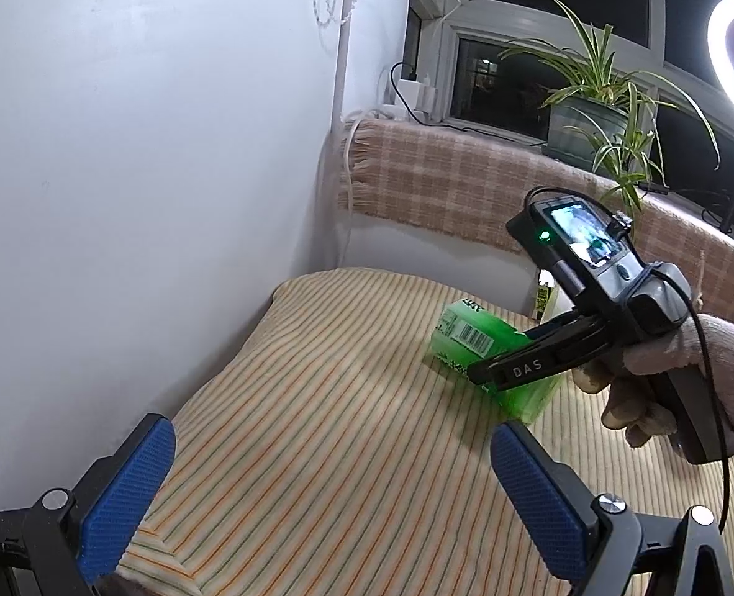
the cloth at (359,510) depth value (centimeters): 21.0
range to the point at (437,400) (centimeters): 31.1
range to the point at (531,338) (centimeters): 30.4
camera depth of the point at (451,114) (centimeters): 112.7
depth of the point at (89,48) (centimeters): 14.3
